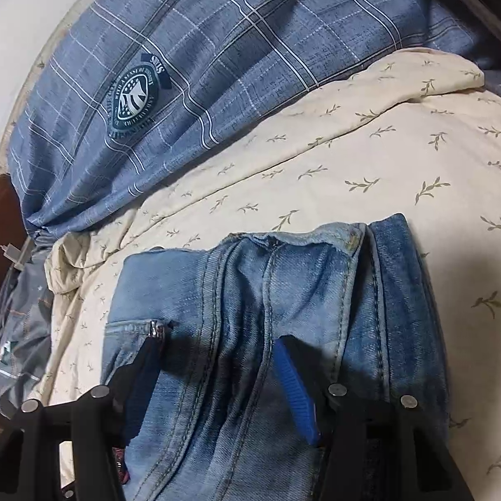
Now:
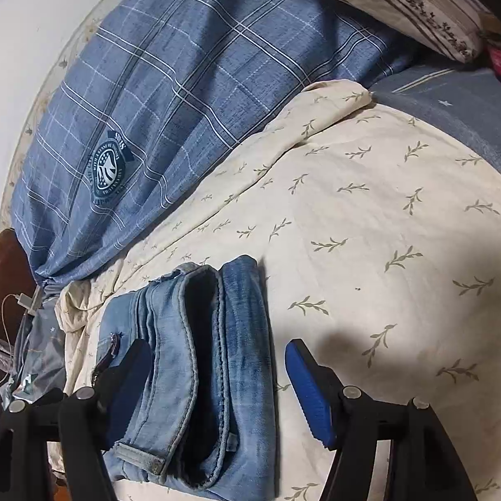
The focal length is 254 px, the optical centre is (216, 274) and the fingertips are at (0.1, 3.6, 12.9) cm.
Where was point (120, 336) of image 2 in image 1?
[171, 327]
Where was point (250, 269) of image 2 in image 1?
[412, 234]
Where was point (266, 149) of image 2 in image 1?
[369, 95]
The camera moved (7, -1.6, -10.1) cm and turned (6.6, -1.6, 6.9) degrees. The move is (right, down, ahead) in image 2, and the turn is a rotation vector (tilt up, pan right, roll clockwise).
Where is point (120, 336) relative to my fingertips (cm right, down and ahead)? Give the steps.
Match in image 1: (171, 327)
Lens distortion: too large to triangulate
Depth: about 22.5 cm
Right of the camera: about -9.1 cm
Down from the camera: about 5.9 cm
Offset = (right, down, depth) - fingertips = (-9.1, 5.9, 22.5) - (0.1, 3.6, 12.9) = (-9.2, 2.3, 9.6) cm
Between the fingers? no
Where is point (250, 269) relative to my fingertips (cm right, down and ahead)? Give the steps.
Match in image 1: (412, 234)
Lens distortion: too large to triangulate
Depth: about 19.7 cm
Right of the camera = (x - centre x) * depth / focal length = (250 - 216) * 19.7 / 254 = 2.6 cm
Down from the camera = (y - centre y) * depth / focal length = (269 - 274) * 19.7 / 254 = -0.4 cm
Offset = (right, down, depth) - fingertips = (2.6, -0.4, 19.7) - (0.1, 3.6, 12.9) = (2.5, -4.0, 6.8) cm
Between the fingers? no
